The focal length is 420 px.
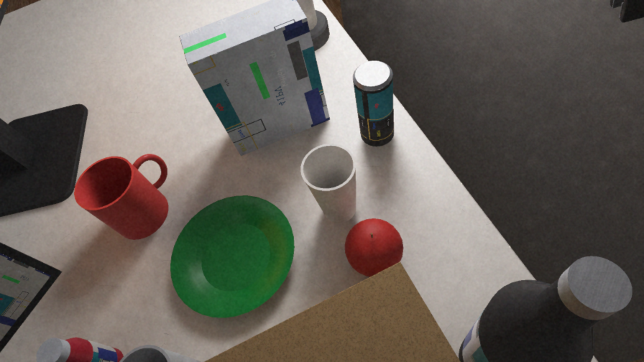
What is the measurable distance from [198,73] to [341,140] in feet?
0.805

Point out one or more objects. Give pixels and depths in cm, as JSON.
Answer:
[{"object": "can", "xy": [374, 102], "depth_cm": 55.8}, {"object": "plate", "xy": [232, 256], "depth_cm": 59.0}, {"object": "mug", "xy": [133, 205], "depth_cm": 57.7}, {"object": "cup", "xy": [330, 174], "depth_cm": 57.4}]

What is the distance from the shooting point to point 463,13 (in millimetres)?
767

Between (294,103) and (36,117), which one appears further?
(36,117)

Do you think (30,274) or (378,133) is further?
(378,133)

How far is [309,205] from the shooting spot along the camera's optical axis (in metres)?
0.617

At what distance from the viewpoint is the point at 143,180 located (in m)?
0.595

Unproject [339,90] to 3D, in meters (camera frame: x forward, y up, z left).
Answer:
(0.723, 0.157, -0.031)

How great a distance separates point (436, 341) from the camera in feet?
1.332

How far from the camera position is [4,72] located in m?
0.911

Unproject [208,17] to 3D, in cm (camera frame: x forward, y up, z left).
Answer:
(89.2, 35.0, 24.2)

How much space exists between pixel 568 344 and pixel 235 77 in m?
0.465

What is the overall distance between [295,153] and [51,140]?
0.464 m

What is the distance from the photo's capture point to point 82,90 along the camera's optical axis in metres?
0.837

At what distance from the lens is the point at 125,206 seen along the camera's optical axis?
56.7 cm

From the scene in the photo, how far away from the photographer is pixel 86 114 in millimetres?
791

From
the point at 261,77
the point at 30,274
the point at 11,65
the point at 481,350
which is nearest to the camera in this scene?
the point at 481,350

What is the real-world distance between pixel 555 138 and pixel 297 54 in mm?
443
